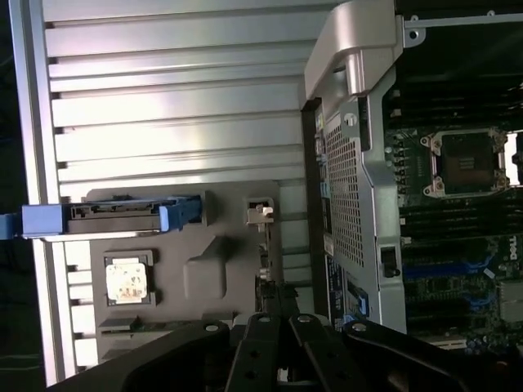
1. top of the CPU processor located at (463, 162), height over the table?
approximately 0.8 inches
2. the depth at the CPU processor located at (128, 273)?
approximately 13.7 inches
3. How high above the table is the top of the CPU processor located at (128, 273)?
approximately 0.9 inches
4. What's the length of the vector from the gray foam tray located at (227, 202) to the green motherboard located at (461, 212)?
approximately 10.3 inches
